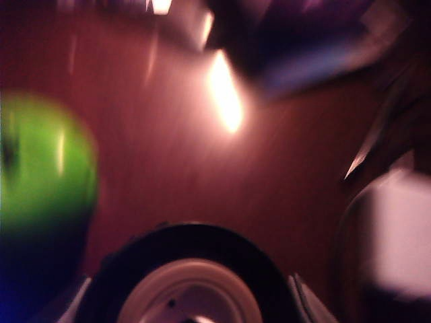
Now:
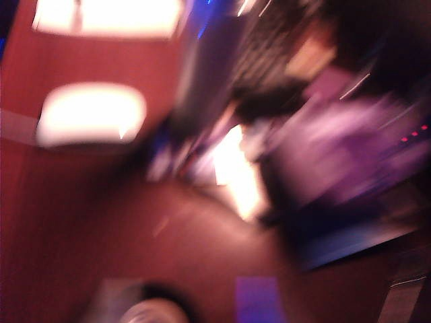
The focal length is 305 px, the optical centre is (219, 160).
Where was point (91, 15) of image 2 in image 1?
out of view
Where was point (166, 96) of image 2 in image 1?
out of view
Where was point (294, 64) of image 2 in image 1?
out of view
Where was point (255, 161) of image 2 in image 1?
out of view
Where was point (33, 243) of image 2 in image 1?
out of view
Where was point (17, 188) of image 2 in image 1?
out of view
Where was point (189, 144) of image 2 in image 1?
out of view
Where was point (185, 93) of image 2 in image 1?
out of view
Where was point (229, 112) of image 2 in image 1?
out of view
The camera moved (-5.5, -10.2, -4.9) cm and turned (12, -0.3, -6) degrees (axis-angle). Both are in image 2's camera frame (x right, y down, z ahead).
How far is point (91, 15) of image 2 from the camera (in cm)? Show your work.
Same point in image 1: out of view, so can't triangulate
Estimated depth ≈ 50.4 cm
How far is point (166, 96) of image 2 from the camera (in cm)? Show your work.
Same point in image 1: out of view, so can't triangulate
Estimated depth ≈ 44.6 cm
